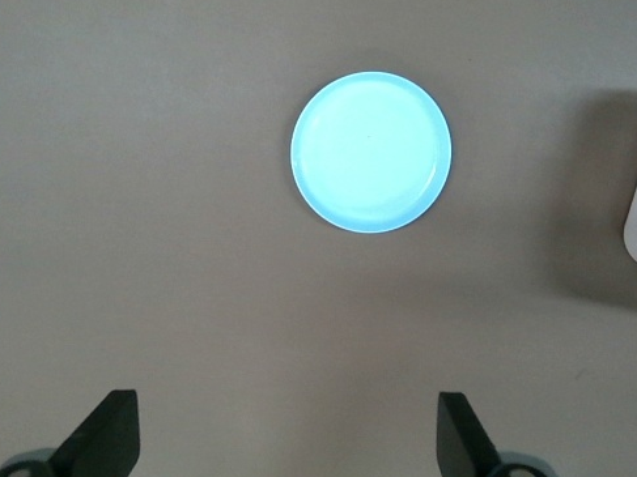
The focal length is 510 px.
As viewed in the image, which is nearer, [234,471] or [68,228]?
[68,228]

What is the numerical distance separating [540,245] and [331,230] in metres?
0.258

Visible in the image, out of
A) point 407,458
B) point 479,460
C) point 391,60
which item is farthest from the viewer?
point 407,458

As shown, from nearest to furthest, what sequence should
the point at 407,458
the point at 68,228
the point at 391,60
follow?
the point at 391,60, the point at 68,228, the point at 407,458

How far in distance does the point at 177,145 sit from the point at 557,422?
604 mm

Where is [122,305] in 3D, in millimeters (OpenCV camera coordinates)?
(-250, 85, 647)

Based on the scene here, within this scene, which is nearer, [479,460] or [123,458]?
[479,460]

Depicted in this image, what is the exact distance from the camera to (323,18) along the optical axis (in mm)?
576

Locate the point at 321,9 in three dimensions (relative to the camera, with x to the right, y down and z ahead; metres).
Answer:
(0.003, -0.262, 0.574)

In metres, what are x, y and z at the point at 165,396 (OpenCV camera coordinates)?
(-0.202, 0.209, 0.671)

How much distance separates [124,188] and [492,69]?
18.14 inches

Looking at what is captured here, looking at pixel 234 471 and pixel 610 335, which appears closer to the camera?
pixel 610 335

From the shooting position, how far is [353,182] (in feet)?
1.987

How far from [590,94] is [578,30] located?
0.074 m

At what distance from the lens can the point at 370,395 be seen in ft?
2.181

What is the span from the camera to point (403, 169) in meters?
0.601

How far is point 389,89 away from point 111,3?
33.5cm

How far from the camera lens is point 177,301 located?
0.645 metres

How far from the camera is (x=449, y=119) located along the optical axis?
1.952ft

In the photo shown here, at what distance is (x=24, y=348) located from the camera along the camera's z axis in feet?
2.169

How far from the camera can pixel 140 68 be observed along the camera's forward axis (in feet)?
1.936

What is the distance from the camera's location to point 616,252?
2.041 feet

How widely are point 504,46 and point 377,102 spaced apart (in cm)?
16.0
